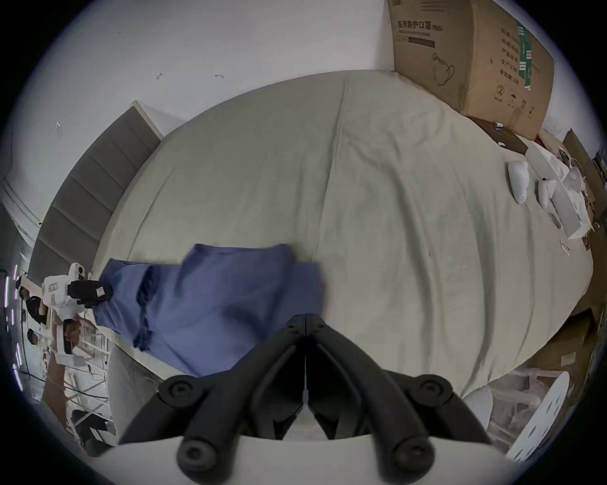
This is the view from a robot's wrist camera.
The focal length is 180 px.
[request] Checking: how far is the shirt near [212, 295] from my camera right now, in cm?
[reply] 20.8 cm
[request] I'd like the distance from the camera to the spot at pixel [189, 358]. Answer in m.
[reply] 0.171 m
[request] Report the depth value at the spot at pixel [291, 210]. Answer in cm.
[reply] 24.0 cm
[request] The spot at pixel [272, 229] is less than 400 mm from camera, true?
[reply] yes
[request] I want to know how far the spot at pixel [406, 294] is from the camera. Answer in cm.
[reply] 15.9 cm
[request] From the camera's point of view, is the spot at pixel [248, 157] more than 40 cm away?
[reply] no
